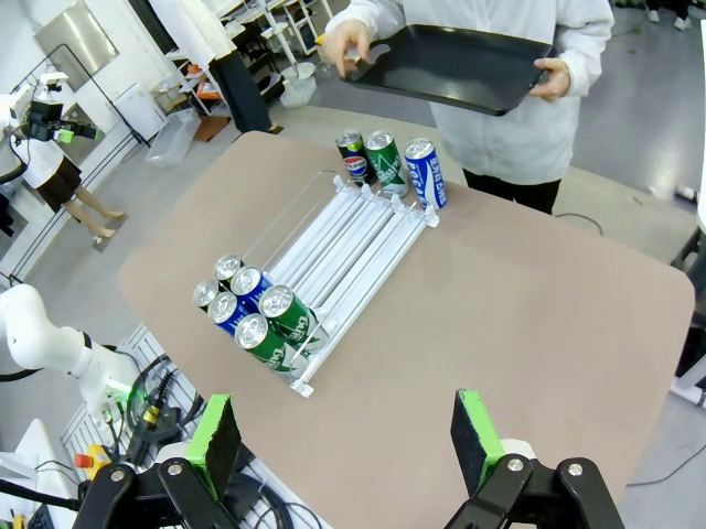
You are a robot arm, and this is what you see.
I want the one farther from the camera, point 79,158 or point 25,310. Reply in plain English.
Of point 79,158 and point 25,310, the camera is farther from point 79,158.

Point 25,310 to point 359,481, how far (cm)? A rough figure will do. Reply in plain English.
The direct distance between point 25,310 and point 359,481 works out to 74 centimeters.

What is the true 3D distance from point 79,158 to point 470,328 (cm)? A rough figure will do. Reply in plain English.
Point 79,158 and point 470,328 are 444 centimeters apart.

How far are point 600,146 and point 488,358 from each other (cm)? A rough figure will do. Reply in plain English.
Straight-line distance, point 600,146 to point 488,358: 184 centimeters.

